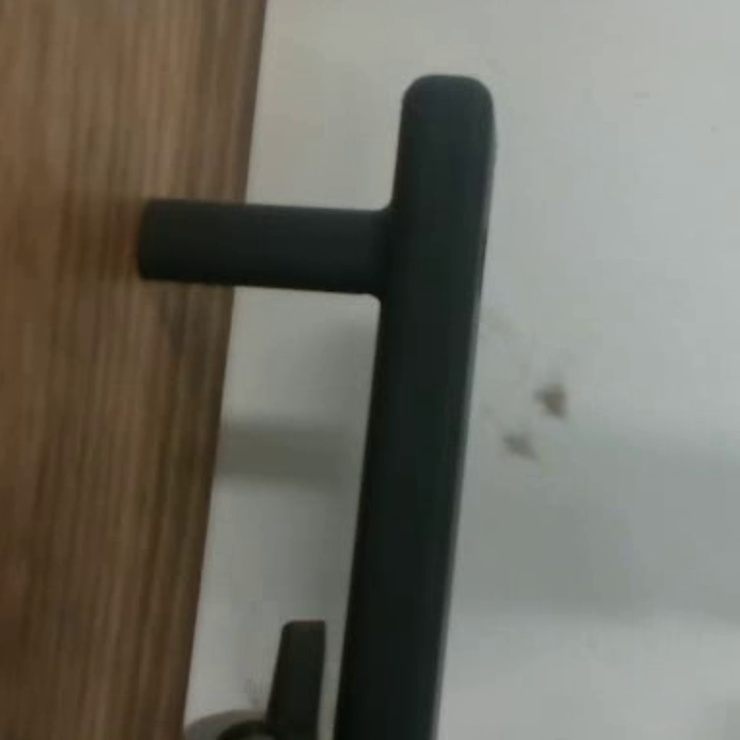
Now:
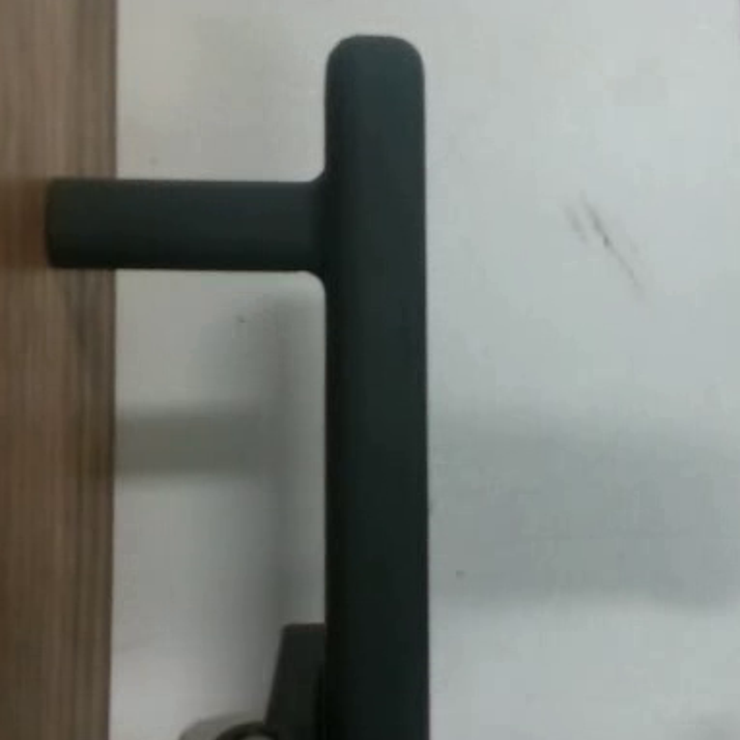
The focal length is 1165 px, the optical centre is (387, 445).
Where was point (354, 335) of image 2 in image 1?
moved
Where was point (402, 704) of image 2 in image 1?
moved
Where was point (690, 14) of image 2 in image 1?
out of view
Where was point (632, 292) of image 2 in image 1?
out of view
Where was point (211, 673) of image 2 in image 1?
out of view
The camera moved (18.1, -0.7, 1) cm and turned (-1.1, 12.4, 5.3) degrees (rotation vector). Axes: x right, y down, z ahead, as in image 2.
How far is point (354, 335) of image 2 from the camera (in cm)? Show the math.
Same point in image 1: it moved, so can't triangulate
Depth by eye ≈ 14.2 cm
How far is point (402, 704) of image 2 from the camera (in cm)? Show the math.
Same point in image 1: it moved, so can't triangulate
Depth by eye ≈ 13.7 cm
